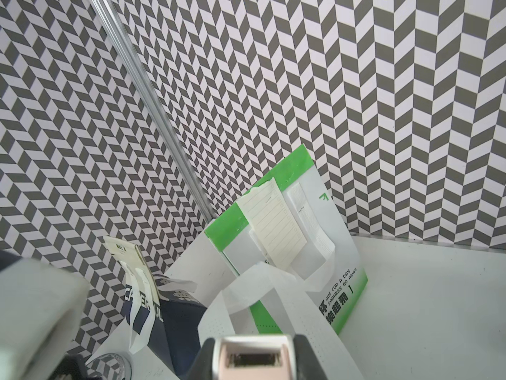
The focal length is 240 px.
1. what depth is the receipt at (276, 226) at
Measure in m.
Approximately 0.340 m.
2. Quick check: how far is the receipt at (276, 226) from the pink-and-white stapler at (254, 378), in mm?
Approximately 281 mm.
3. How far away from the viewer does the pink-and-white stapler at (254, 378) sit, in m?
Approximately 0.063 m.
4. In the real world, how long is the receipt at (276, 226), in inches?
Approximately 4.5 in.
